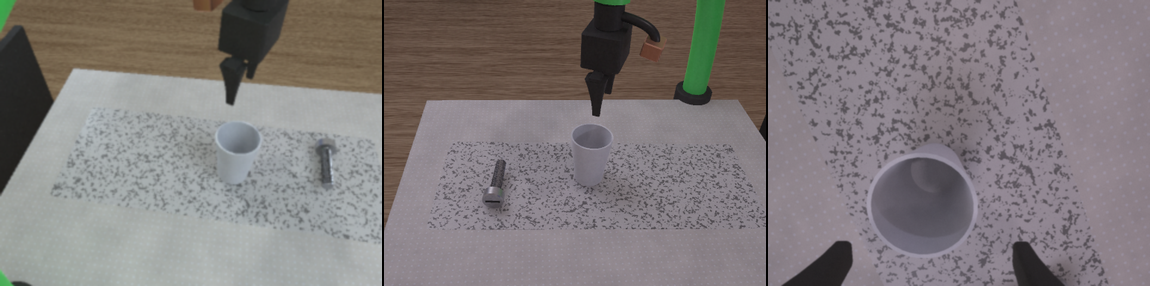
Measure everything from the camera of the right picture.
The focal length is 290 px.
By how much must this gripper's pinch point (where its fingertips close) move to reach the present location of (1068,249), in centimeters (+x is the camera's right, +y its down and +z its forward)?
(13.0, 7.2, 20.0)

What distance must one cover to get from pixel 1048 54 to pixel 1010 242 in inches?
7.84

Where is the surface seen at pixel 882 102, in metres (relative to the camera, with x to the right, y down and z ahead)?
(-0.076, -0.040, 0.291)

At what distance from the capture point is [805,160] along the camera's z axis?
302 millimetres

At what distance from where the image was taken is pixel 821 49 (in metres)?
0.282

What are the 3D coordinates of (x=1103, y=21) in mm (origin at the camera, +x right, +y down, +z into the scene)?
(137, -115, 276)

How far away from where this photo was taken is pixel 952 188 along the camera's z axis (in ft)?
0.961

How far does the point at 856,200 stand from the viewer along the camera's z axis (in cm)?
30.9

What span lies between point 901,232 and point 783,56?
0.207 m

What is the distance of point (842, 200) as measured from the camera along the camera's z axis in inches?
12.18

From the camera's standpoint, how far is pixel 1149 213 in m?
0.310

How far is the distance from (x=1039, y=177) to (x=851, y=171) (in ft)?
0.641

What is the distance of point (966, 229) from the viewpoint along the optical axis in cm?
20.9

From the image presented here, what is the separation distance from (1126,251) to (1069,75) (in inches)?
7.94

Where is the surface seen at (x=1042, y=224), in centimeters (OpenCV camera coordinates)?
(9.0, 8.7, 31.3)

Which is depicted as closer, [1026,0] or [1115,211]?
[1026,0]

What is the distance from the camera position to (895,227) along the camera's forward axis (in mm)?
225

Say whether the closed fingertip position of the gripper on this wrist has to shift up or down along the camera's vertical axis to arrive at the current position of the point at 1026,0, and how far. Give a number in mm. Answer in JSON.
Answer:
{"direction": "up", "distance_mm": 179}

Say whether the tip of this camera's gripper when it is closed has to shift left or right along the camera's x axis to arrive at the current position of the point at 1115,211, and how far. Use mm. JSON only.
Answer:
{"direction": "right", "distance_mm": 177}

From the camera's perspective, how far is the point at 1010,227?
12.34 inches

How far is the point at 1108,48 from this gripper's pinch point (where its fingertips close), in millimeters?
262

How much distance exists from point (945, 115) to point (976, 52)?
0.068 m

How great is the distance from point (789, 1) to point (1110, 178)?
0.362 metres

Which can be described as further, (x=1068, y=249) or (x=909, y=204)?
(x=1068, y=249)
